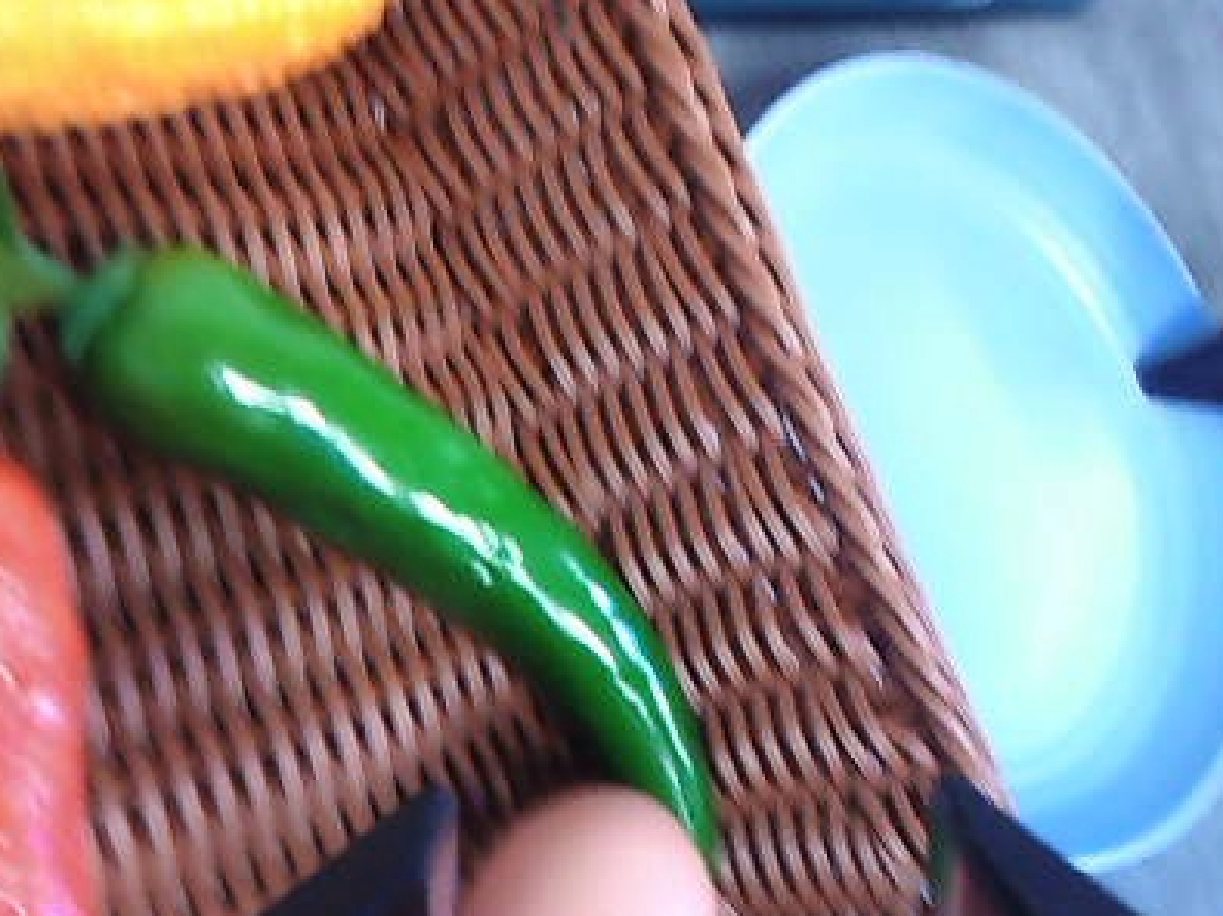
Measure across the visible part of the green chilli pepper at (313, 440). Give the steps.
True size: about 12.4 cm
Endpoints: (90, 278), (695, 719)
Size in the image = sqrt((695 - 90)^2 + (719 - 278)^2) = 749 px
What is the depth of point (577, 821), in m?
0.226
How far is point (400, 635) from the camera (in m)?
0.248
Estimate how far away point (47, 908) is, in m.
0.179
